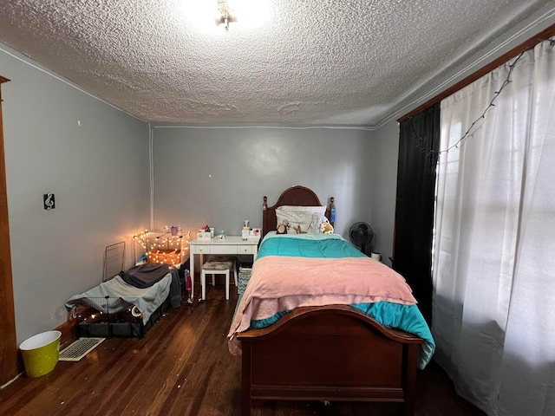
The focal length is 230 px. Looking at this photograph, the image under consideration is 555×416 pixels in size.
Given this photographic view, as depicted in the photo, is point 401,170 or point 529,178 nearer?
point 529,178

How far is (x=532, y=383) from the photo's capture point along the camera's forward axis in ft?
3.83

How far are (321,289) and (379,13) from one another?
5.28 ft

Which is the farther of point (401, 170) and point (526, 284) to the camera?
point (401, 170)

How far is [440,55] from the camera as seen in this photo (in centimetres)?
171

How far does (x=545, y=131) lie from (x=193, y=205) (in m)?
3.53

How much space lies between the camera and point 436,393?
1.63m

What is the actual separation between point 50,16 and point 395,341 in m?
2.76

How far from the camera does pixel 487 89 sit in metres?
1.49

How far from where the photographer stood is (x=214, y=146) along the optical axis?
3.45 metres

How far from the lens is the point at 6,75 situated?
1.64 m

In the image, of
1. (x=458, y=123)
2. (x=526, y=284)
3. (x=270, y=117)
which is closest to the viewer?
(x=526, y=284)

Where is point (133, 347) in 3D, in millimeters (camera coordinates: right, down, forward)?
(-1283, 1245, 2051)

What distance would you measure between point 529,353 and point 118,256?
3.62 meters

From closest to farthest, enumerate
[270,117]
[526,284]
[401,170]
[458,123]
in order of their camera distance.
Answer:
[526,284], [458,123], [401,170], [270,117]

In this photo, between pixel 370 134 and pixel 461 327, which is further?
pixel 370 134

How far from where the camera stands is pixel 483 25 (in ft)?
4.56

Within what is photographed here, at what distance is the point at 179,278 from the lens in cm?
290

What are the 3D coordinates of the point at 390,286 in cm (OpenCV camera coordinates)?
(70, 48, 142)

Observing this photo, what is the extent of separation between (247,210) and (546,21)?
314 cm

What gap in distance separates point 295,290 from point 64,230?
2180 mm

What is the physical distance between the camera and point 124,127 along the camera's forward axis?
9.47ft

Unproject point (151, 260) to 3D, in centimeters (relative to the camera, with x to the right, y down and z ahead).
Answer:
(-172, 72, 315)
